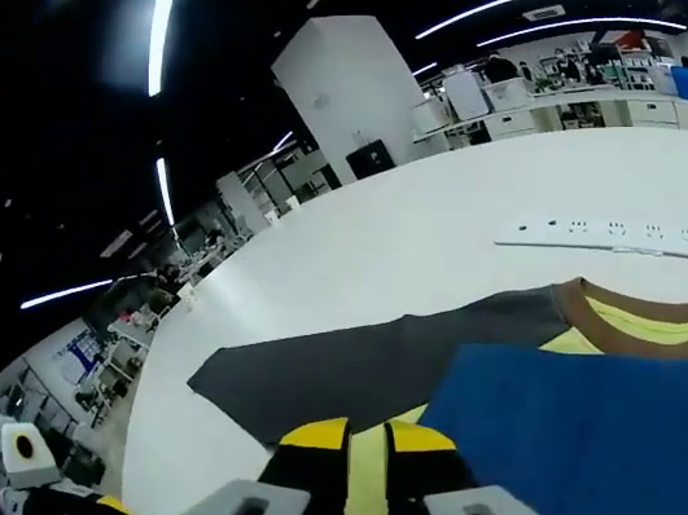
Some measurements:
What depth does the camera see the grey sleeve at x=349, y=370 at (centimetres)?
roughly 20.2 centimetres
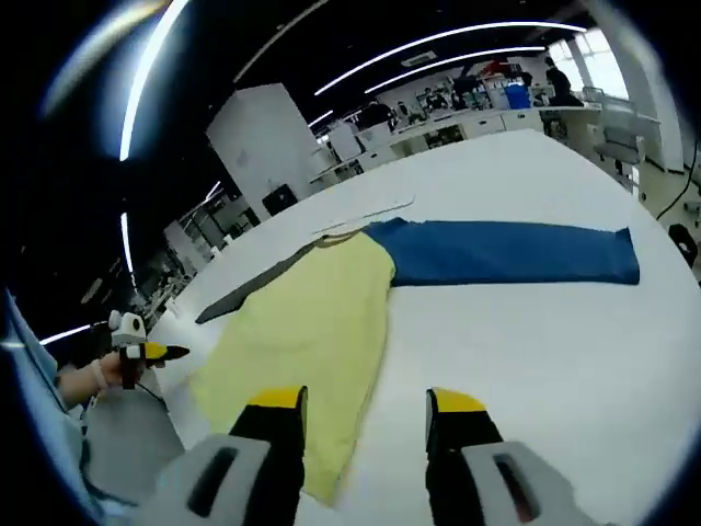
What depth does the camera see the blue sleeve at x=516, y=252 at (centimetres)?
roughly 20.8 centimetres
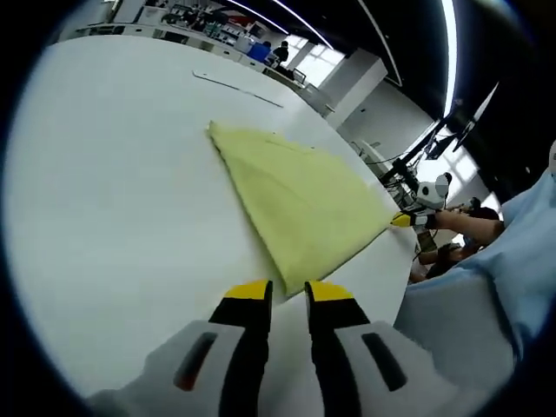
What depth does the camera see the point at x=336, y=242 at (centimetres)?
roughly 20.3 centimetres
